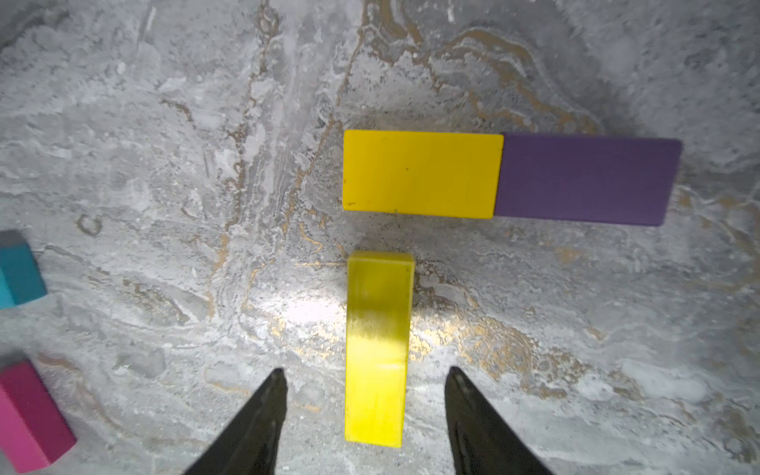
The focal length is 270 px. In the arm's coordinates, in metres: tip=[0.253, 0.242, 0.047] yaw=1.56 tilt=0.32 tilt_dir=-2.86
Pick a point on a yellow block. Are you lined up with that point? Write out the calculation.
Yellow block: at (379, 350)
Going straight down, the gripper lands at: (375, 342)
Gap right in the picture ≈ 0.002 m
Gap up in the picture ≈ -0.004 m
Picture right, in the arm's axes = (cos(yaw), sin(yaw)) = (cos(1.56), sin(1.56)) = (0.011, 1.000)
Picture up, in the arm's axes = (-sin(yaw), cos(yaw)) = (-1.000, 0.011)
Move = gap right × picture right + gap up × picture up = 0.002 × (0.011, 1.000) + (-0.004) × (-1.000, 0.011) = (0.004, 0.002) m
Goal = tip + move = (0.253, 0.242) + (0.004, 0.002) = (0.257, 0.244) m
Distance to move = √(0.004² + 0.002²) = 0.004 m
Lined up (within 0.02 m)? 0.004 < 0.02, so yes
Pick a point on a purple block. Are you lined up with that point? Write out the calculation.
Purple block: at (583, 179)
Going straight down, the gripper lands at: (375, 342)
Gap right in the picture ≈ 0.077 m
Gap up in the picture ≈ 0.068 m
Picture right, in the arm's axes = (cos(yaw), sin(yaw)) = (cos(1.56), sin(1.56)) = (0.011, 1.000)
Picture up, in the arm's axes = (-sin(yaw), cos(yaw)) = (-1.000, 0.011)
Move = gap right × picture right + gap up × picture up = 0.077 × (0.011, 1.000) + 0.068 × (-1.000, 0.011) = (-0.067, 0.078) m
Goal = tip + move = (0.253, 0.242) + (-0.067, 0.078) = (0.186, 0.320) m
Distance to move = √((-0.067)² + 0.078²) = 0.103 m
Lined up (within 0.02 m)? 0.103 ≥ 0.02, so no
